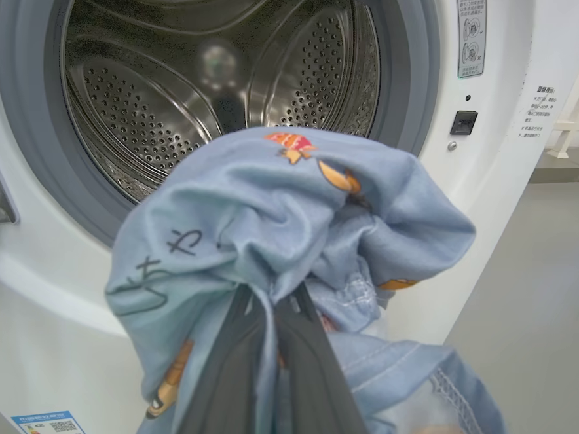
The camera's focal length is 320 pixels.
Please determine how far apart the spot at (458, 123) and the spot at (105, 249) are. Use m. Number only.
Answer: 0.350
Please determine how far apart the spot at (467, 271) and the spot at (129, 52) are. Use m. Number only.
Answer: 0.594
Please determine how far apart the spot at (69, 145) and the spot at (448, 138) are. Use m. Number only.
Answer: 0.338
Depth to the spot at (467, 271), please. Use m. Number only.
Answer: 0.410
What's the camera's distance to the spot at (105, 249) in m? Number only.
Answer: 0.291
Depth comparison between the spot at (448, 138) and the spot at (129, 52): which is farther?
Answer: spot at (129, 52)
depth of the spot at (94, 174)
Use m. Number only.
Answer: 0.290
